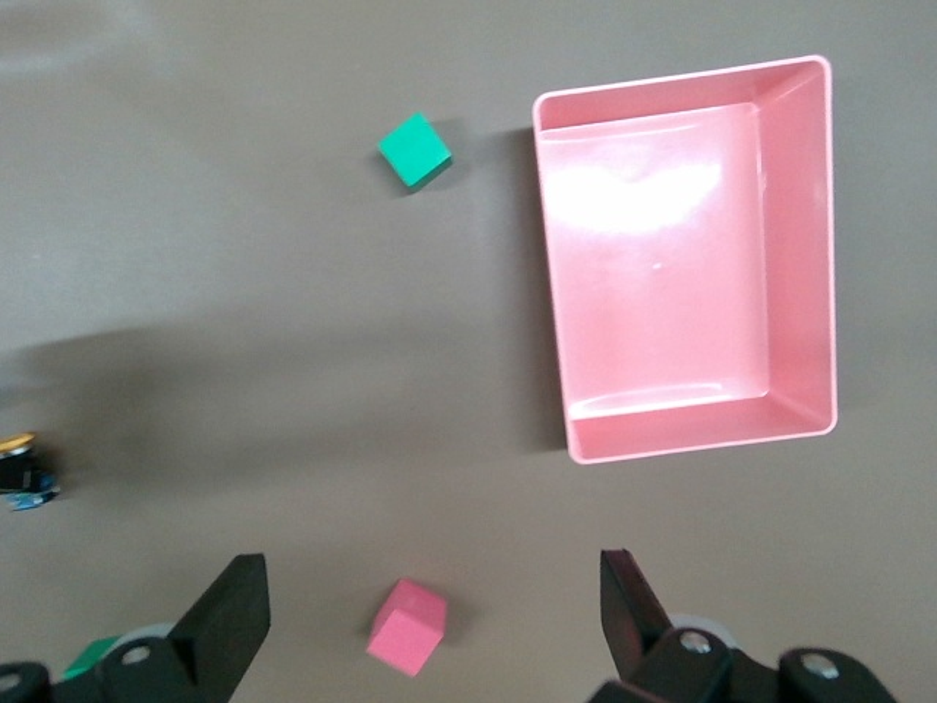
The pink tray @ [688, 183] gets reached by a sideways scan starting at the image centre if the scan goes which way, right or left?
right

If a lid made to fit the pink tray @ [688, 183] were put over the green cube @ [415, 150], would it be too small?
no

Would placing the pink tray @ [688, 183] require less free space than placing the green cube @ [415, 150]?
no

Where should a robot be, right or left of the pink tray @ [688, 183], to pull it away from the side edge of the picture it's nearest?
left

